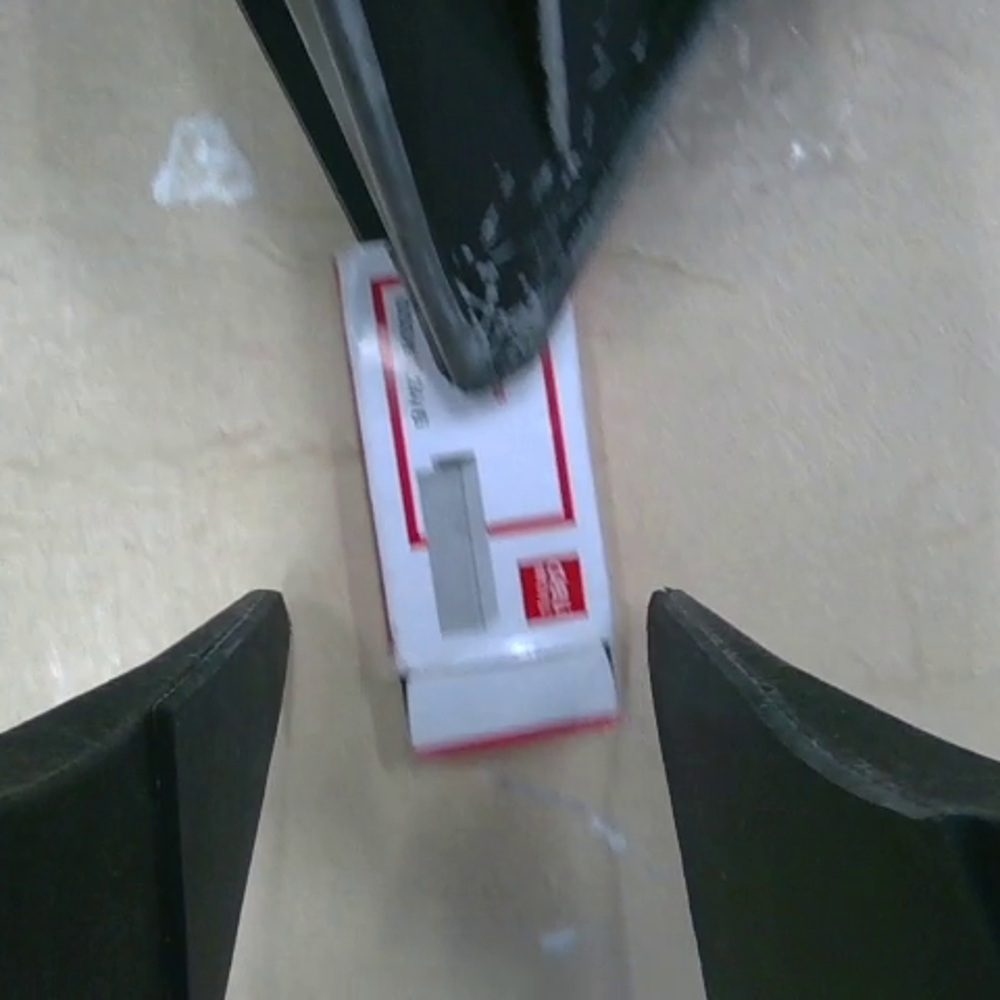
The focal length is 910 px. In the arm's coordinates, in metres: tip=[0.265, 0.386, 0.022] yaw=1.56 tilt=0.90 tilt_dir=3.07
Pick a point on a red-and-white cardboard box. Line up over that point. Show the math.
Red-and-white cardboard box: pixel (480, 463)
Where the gripper would land: (464, 606)
Gap right in the image ≈ 0.003 m
Gap up in the image ≈ 0.024 m
Image right, in the arm's axes = (cos(yaw), sin(yaw)) = (cos(1.56), sin(1.56)) = (0.011, 1.000)
Image up, in the arm's axes = (-sin(yaw), cos(yaw)) = (-1.000, 0.011)
Move = gap right × image right + gap up × image up = 0.003 × (0.011, 1.000) + 0.024 × (-1.000, 0.011) = (-0.024, 0.003) m
Target = tip + move = (0.265, 0.386) + (-0.024, 0.003) = (0.241, 0.389) m
Distance to move = √((-0.024)² + 0.003²) = 0.024 m
Lined up already (within 0.02 m)? 0.024 ≥ 0.02, so no
